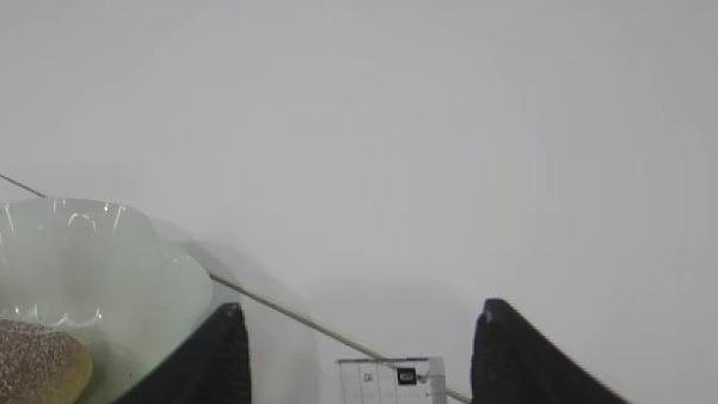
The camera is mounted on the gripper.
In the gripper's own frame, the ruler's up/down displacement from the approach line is 43 millimetres down.
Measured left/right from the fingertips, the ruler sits 10 millimetres to the right.
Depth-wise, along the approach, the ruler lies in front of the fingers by 22 millimetres.
